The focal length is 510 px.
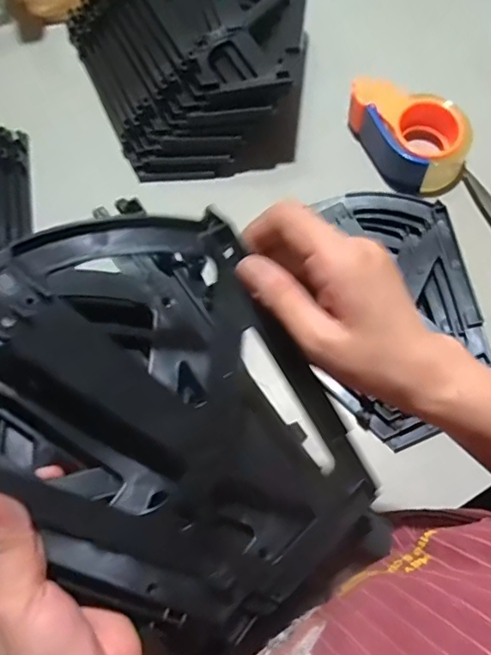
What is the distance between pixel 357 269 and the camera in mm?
264

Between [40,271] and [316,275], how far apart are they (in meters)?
0.143

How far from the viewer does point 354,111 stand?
650 mm

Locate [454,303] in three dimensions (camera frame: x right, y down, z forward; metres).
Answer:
(0.223, -0.023, 0.525)

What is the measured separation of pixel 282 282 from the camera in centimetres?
29.4

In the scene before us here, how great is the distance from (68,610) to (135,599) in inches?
1.41

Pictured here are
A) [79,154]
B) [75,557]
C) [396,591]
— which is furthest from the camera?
[79,154]

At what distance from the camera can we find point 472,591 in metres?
0.203

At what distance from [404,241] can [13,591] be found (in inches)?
19.54

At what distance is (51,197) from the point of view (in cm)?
71.1

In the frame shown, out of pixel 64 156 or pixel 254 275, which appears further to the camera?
pixel 64 156

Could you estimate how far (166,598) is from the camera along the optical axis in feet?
0.929

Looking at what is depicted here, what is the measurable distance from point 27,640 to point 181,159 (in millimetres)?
528

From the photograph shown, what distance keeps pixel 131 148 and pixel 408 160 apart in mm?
326

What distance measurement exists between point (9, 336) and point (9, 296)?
20mm

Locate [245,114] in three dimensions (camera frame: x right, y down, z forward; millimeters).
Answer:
(6, -229, 618)

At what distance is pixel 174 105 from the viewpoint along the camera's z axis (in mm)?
633

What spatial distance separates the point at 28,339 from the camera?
0.283m

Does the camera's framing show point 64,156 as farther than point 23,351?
Yes

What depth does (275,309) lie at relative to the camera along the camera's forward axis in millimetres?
288

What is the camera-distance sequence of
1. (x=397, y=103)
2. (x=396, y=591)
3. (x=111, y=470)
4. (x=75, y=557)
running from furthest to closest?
(x=397, y=103) > (x=111, y=470) > (x=75, y=557) > (x=396, y=591)

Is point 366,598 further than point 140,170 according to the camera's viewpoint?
No

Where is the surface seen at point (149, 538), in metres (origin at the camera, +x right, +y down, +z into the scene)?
(-0.055, 0.125, 0.292)
